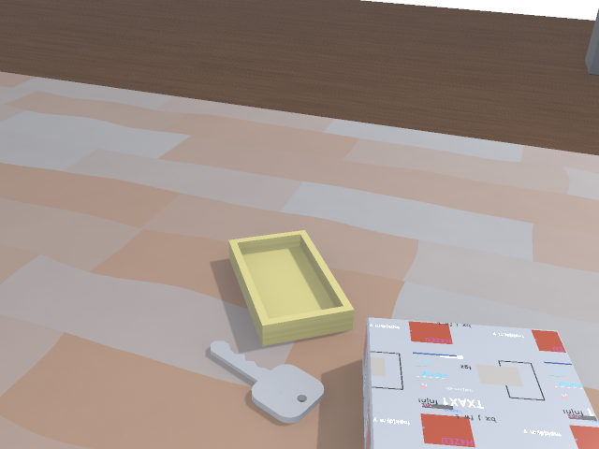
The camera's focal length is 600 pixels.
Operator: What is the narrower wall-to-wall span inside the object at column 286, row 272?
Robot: 3.6 centimeters.
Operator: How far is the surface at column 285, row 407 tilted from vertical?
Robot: 90 degrees.
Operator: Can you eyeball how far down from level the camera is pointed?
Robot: 30 degrees.
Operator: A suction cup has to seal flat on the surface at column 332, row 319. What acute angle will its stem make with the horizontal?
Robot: 0 degrees.
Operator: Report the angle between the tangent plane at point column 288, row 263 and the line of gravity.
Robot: 90 degrees.
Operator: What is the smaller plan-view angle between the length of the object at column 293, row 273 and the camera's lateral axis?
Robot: 73 degrees.
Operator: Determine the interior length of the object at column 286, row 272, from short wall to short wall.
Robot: 6.7 centimeters.
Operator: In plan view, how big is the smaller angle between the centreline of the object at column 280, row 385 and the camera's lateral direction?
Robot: 39 degrees.
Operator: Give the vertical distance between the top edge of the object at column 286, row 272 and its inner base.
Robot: 0.8 centimeters.
